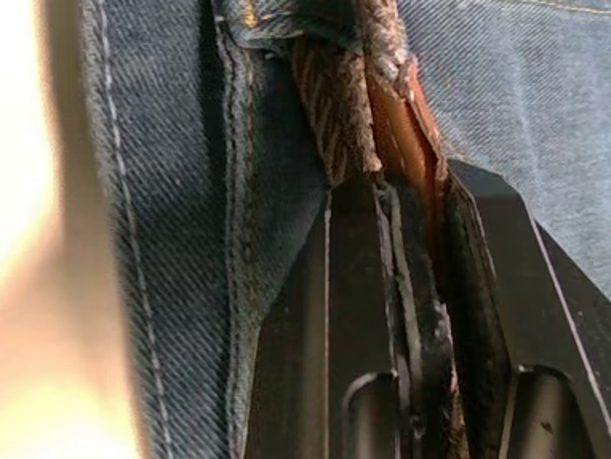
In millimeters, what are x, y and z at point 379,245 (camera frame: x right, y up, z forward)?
(9, -2, 73)

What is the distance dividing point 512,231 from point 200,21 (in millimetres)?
67

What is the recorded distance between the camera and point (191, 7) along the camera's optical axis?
107 millimetres

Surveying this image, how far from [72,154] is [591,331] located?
85 millimetres

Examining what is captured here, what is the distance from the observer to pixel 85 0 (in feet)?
0.319

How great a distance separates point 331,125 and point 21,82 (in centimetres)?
5.1

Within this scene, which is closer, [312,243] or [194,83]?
[312,243]

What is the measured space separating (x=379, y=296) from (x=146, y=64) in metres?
0.060

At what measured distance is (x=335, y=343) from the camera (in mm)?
62

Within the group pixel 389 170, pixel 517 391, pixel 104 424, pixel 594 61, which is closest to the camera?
pixel 517 391

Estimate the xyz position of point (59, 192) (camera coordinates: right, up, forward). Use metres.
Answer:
(-0.041, 0.006, 0.108)

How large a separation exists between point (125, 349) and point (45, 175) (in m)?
0.033

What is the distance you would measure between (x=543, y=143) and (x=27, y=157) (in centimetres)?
12.6

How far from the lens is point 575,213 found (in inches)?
6.96

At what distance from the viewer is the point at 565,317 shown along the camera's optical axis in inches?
2.47

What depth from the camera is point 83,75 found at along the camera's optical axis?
10.9 centimetres

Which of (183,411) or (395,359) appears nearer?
(395,359)

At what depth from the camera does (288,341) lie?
6.4 centimetres

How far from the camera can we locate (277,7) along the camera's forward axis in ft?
0.348

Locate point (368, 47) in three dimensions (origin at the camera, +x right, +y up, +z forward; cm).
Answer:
(0.9, 2.7, 9.1)

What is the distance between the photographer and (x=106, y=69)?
0.327 ft

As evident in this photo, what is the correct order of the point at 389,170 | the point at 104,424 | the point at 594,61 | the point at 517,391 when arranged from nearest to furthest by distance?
the point at 517,391
the point at 389,170
the point at 104,424
the point at 594,61
